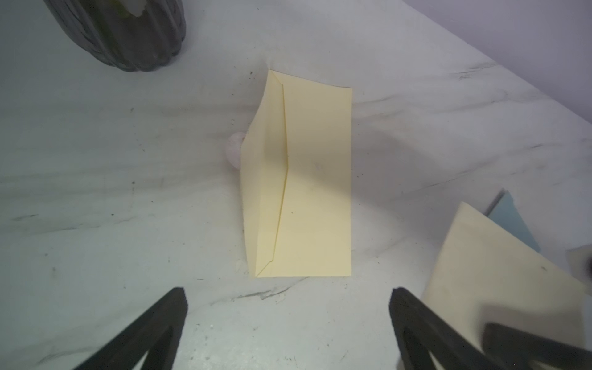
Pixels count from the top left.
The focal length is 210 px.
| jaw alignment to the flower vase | Left 134 millimetres, up 114 millimetres. |
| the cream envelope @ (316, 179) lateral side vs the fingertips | Right. |
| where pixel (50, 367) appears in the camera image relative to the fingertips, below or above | Below. |
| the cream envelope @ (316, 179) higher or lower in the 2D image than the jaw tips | Higher. |
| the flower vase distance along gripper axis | 143 millimetres. |
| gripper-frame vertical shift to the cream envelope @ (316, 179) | Down 21 millimetres. |
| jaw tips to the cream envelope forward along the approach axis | 161 millimetres. |
